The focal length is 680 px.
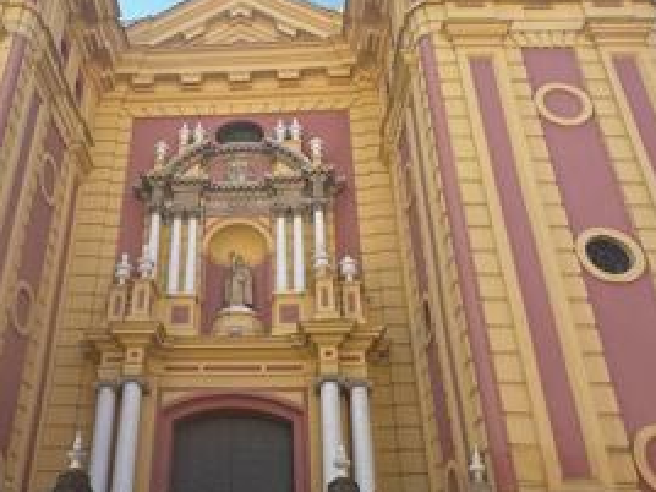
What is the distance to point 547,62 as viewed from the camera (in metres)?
14.3

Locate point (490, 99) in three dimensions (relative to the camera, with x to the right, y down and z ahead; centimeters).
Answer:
(289, -266, 1357)

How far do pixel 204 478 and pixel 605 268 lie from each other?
26.4ft

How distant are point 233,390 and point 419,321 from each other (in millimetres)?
3957

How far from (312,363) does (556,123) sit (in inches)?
251

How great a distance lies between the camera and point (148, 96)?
18032mm

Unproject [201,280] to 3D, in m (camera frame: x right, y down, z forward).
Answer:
(-2.93, 0.81, 15.28)

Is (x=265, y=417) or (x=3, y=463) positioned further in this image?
(x=265, y=417)

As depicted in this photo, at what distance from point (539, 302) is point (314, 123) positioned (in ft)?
29.2

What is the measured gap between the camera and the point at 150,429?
1285 centimetres

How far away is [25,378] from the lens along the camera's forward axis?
40.4 feet

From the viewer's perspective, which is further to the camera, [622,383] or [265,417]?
[265,417]

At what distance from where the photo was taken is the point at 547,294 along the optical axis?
11214 mm

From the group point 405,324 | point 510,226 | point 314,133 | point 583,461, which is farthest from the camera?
point 314,133

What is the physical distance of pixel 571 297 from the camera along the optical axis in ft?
37.0

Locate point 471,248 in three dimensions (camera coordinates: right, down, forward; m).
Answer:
(2.23, 0.09, 11.58)

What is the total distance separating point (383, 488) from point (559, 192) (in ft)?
20.2

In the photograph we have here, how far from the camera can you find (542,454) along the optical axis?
31.7ft

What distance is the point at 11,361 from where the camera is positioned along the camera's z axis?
11.8 m

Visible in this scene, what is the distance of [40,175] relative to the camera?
13859mm

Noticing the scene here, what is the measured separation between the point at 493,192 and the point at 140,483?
826cm

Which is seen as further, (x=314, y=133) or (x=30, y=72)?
(x=314, y=133)

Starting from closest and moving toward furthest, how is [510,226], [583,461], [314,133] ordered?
[583,461]
[510,226]
[314,133]
